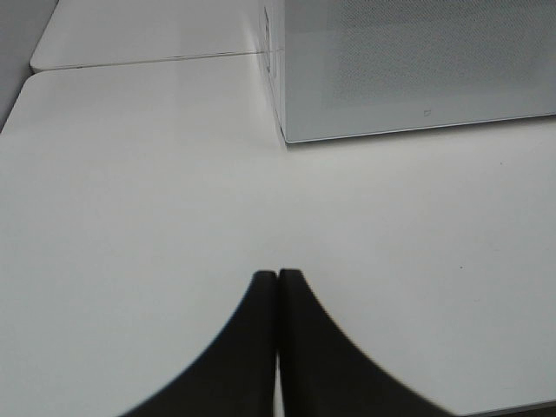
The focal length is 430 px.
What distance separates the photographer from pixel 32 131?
1.943ft

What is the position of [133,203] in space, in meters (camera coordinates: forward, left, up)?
(0.491, 0.163, -0.016)

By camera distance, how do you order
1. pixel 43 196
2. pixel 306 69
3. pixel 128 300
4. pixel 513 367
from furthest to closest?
pixel 43 196, pixel 306 69, pixel 128 300, pixel 513 367

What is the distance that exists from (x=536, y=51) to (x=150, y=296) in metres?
0.474

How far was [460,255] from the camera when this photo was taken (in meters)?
0.424

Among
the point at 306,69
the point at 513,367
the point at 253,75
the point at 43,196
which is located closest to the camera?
the point at 513,367

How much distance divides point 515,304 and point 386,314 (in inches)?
4.56

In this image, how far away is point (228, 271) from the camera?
0.422m

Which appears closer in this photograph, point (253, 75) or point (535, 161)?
point (535, 161)

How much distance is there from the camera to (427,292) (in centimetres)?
39.9

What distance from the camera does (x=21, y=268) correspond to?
1.423 feet

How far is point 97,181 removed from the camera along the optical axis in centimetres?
51.9

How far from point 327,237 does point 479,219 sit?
0.162 m

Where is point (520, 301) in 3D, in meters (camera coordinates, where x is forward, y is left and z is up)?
(0.388, -0.219, -0.101)

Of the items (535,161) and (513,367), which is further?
(535,161)

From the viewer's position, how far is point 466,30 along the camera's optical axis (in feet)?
1.437

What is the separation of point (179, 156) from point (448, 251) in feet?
1.092

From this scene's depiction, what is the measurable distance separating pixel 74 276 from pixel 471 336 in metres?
0.371

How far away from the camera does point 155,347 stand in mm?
371

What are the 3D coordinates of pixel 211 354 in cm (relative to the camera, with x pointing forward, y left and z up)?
(7.5, 1.1, -2.9)

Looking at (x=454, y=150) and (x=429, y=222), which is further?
(x=454, y=150)

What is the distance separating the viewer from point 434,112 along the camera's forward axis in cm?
51.6

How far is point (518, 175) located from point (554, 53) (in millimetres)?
137
